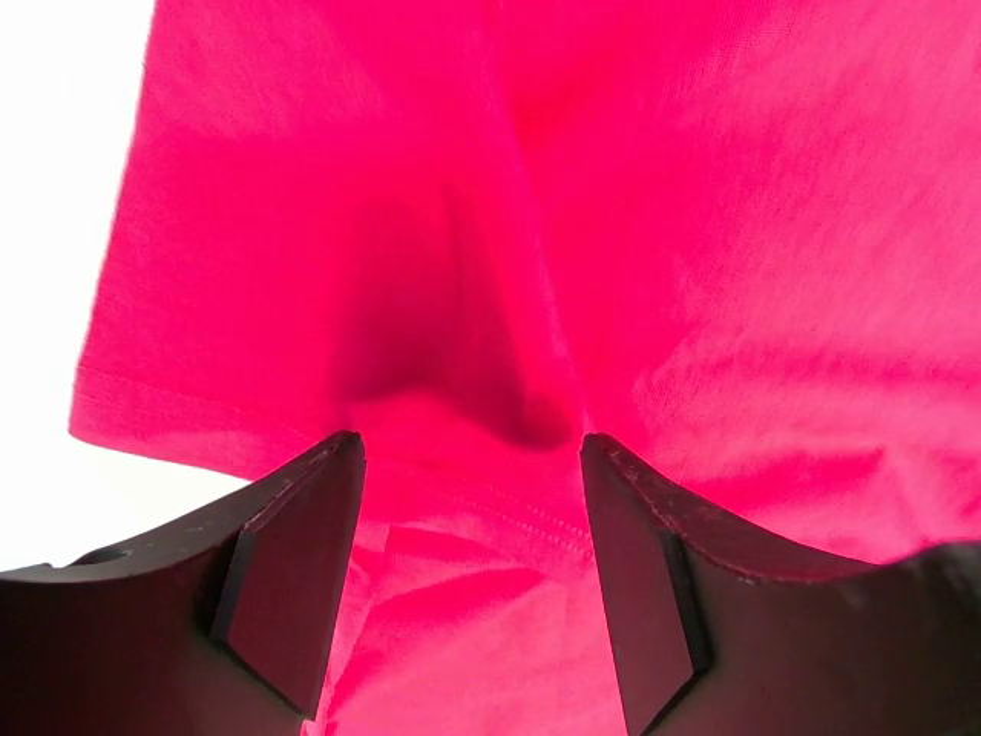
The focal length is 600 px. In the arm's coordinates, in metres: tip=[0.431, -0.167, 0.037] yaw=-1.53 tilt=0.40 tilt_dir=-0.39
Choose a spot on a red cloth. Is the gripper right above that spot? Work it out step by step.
Red cloth: at (508, 278)
Going straight down, the gripper lands at: (463, 410)
Offset right in the image ≈ 0.012 m
Offset up in the image ≈ 0.037 m
Image right, in the arm's axes = (cos(yaw), sin(yaw)) = (cos(-1.53), sin(-1.53)) = (0.041, -0.999)
Image up, in the arm's axes = (-sin(yaw), cos(yaw)) = (0.999, 0.041)
Move = offset right · image right + offset up · image up = 0.012 · (0.041, -0.999) + 0.037 · (0.999, 0.041) = (0.037, -0.010) m
Target = tip + move = (0.431, -0.167) + (0.037, -0.010) = (0.468, -0.177) m
Distance to move = √(0.037² + (-0.010)²) = 0.038 m
Lined up (within 0.02 m)? 0.038 ≥ 0.02, so no
